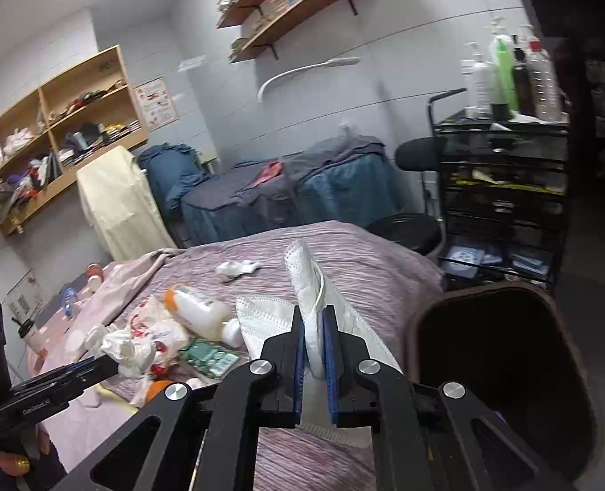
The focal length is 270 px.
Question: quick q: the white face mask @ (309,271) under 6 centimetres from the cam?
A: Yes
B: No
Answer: B

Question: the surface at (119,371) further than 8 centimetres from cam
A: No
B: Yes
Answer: B

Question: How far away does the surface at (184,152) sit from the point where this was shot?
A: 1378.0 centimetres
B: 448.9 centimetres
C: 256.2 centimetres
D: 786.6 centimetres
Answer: C

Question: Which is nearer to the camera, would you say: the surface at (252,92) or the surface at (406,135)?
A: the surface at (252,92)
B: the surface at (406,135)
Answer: B

